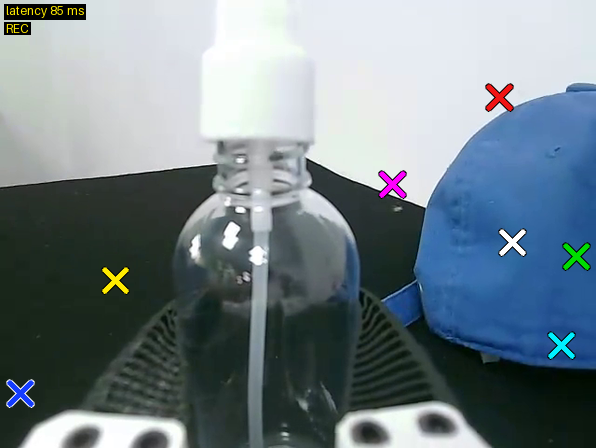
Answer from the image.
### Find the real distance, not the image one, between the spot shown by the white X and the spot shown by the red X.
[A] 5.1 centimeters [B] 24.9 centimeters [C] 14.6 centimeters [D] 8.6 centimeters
B

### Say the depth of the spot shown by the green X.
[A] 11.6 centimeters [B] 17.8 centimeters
B

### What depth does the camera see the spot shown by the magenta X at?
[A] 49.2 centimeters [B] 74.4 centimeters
A

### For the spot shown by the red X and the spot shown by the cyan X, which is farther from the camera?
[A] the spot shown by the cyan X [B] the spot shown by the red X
B

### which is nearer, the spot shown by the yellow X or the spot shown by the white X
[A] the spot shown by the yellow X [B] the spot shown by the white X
B

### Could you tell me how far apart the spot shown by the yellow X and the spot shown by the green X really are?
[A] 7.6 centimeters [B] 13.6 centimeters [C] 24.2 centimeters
C

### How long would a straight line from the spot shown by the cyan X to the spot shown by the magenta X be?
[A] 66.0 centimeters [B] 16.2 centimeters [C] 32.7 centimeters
C

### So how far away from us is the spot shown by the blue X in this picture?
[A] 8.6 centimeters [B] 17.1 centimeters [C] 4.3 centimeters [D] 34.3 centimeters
B

